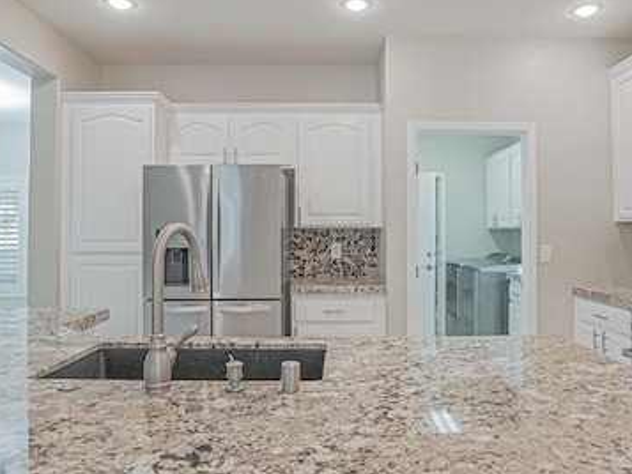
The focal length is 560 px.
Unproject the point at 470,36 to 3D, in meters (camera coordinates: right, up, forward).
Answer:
(1.01, 1.32, 3.61)

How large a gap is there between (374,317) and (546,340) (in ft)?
6.62

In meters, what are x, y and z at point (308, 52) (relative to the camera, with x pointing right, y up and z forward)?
(-0.04, 1.33, 4.04)

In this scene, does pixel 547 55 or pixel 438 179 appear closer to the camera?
pixel 547 55

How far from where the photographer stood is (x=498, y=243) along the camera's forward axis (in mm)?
6315

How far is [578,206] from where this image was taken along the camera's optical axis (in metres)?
3.62

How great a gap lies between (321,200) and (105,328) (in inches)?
65.4

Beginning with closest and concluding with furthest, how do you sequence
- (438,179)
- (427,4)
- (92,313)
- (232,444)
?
(232,444)
(92,313)
(427,4)
(438,179)

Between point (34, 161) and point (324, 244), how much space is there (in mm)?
2041

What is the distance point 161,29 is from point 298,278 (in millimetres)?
1926

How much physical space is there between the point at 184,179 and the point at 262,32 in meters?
1.08

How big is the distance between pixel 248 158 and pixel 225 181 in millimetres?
566

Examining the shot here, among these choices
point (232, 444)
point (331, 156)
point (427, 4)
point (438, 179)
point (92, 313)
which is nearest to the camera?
point (232, 444)

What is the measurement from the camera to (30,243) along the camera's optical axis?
3745 mm

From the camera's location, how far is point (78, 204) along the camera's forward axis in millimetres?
3799

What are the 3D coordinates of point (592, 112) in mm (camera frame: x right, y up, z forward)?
(1842, 832, 3623)

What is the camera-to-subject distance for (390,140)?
3633mm

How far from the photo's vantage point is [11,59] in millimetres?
3306

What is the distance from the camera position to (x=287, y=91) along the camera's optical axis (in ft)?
14.4

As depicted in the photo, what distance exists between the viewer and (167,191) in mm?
3554

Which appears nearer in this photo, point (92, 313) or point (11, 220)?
point (92, 313)

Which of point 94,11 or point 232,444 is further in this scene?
point 94,11

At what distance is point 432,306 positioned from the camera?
579 cm
